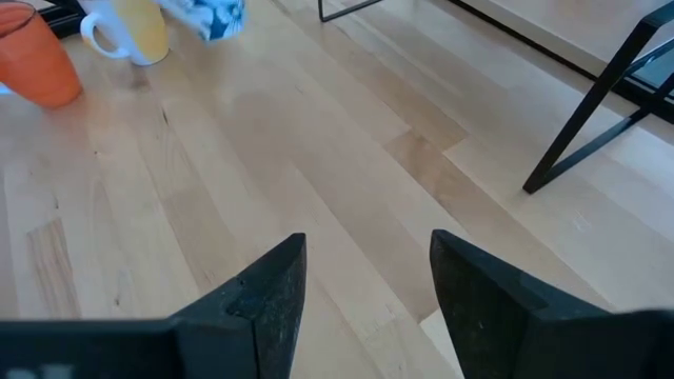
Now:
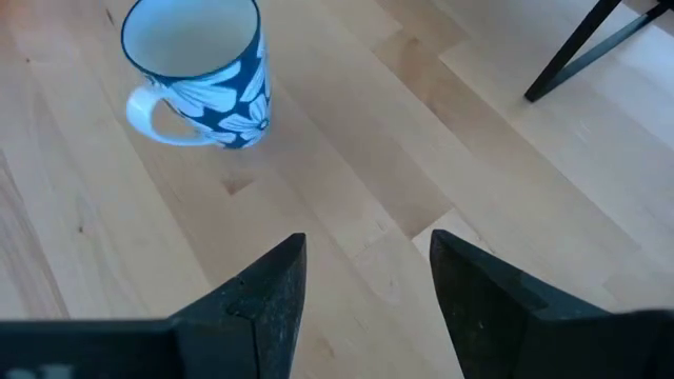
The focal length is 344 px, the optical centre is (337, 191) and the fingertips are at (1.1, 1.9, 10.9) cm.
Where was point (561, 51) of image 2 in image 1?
[551, 148]
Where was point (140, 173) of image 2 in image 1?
[175, 250]
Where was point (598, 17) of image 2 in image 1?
[581, 118]
